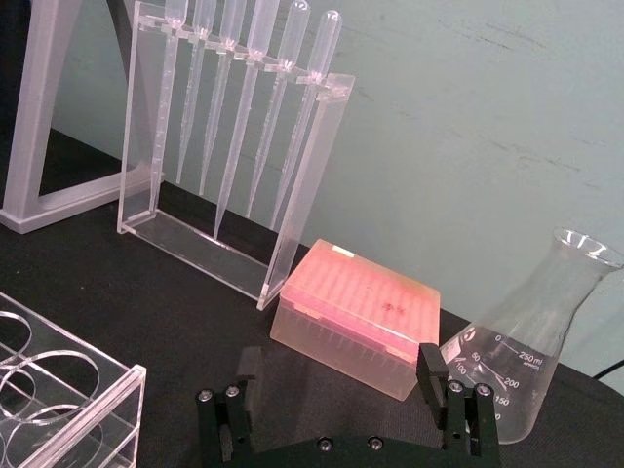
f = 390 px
please estimate depth for the spot at (242, 195)
(Unit: inches)

about 31.0 inches

depth from camera for the spot at (50, 32)
(Unit: inches)

about 10.2 inches

From where this photo was taken, how far away is the spot at (163, 131)? (Unit: inches)

about 12.4 inches

What's the range from the camera to the spot at (417, 177)? (Unit: inches)

about 25.0 inches

From where this photo was taken, how far away is the spot at (62, 279)? (Unit: inches)

about 11.2 inches

Estimate the camera's range to the spot at (191, 295). (Unit: inches)

about 12.2 inches

How far away does the spot at (216, 175) sit from the point where this was shot? (Unit: inches)

about 31.1 inches

